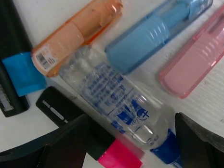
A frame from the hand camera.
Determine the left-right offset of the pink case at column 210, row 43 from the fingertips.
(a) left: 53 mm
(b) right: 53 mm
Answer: (b)
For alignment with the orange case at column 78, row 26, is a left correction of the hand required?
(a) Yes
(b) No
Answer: (a)
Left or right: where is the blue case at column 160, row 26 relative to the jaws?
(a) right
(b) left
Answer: (a)
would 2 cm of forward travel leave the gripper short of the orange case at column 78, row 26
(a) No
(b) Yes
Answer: (b)
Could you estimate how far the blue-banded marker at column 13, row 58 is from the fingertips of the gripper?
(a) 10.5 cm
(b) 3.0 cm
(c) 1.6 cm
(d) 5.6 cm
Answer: (a)
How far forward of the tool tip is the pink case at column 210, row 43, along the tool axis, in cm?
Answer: 2.6 cm.
